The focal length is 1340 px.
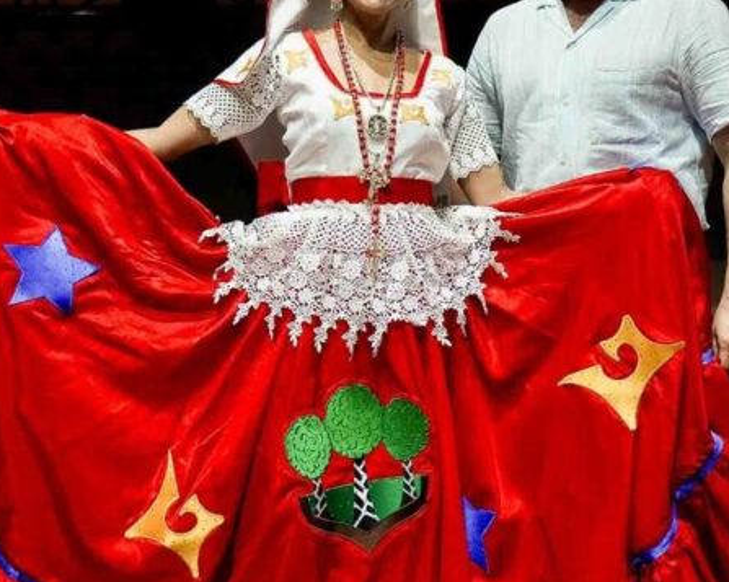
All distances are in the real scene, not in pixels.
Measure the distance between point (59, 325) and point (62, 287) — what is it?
5 cm

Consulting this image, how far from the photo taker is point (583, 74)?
6.53 ft

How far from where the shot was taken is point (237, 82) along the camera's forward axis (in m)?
1.79

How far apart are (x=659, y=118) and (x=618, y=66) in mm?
104

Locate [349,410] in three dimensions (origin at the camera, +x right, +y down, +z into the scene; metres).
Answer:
(-0.02, 0.15, 1.68)

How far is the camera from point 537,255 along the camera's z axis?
5.67 feet

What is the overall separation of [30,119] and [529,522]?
2.70 ft

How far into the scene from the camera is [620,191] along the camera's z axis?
1712 millimetres

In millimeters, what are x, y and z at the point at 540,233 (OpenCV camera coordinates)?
(229, -74, 1727)

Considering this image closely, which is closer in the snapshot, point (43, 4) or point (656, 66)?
point (656, 66)

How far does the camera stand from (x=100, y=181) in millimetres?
1766

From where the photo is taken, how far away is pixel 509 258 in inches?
68.2

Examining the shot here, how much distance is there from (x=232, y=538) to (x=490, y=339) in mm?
404

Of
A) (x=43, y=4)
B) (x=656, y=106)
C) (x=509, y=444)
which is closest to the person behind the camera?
(x=509, y=444)

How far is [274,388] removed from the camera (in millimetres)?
1691

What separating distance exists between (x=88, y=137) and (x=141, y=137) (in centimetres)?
8

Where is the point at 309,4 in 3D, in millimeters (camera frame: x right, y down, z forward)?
(-76, -395, 1830)

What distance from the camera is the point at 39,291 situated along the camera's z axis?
172 cm

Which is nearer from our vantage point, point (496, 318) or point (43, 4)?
point (496, 318)

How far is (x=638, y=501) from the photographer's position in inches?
64.6

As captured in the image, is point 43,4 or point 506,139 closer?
point 506,139

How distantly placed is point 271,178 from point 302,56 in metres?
0.19

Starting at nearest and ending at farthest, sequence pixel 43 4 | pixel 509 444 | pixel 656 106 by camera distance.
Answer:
pixel 509 444 < pixel 656 106 < pixel 43 4
